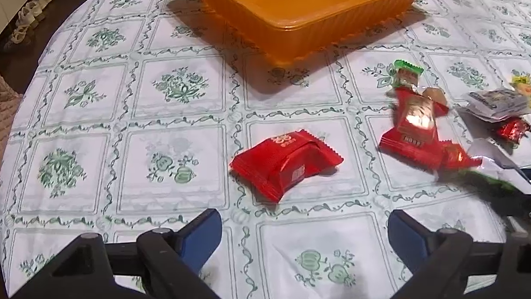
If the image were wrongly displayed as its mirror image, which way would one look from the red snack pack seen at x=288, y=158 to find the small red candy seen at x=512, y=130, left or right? Left
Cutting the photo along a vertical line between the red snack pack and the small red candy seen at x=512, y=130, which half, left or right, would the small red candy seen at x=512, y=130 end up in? Right
